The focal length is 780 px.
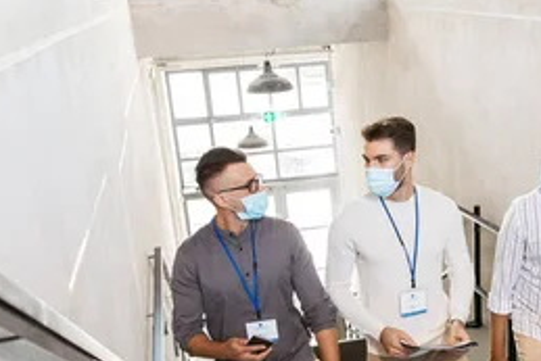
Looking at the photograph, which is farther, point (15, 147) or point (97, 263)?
point (97, 263)

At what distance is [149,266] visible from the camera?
4985 millimetres

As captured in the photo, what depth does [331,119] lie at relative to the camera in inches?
530

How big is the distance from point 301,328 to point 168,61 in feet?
32.6

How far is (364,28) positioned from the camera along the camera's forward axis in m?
7.44

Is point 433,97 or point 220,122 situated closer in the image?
point 433,97

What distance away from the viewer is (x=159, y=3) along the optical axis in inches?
289

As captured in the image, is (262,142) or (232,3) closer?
(232,3)

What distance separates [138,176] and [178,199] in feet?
25.5

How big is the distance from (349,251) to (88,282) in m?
0.84

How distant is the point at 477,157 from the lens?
530cm

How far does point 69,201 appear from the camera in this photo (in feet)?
7.39

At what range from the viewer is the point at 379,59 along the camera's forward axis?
8.12 metres

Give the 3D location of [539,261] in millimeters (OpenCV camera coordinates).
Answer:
(953, 284, 2670)

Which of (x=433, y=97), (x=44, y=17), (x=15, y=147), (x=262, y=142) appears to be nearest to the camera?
(x=15, y=147)

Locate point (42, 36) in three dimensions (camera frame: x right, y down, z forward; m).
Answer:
(-0.62, -0.39, 2.37)

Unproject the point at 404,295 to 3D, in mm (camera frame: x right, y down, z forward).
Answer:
(452, 389, 2615)

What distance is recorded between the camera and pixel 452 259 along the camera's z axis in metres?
2.71

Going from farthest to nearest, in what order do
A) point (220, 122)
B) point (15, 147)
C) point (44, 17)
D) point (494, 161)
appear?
point (220, 122)
point (494, 161)
point (44, 17)
point (15, 147)

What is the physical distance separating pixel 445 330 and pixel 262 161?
1109cm

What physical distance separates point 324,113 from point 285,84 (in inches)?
200

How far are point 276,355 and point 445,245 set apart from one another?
694 mm

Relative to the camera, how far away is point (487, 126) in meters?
5.04
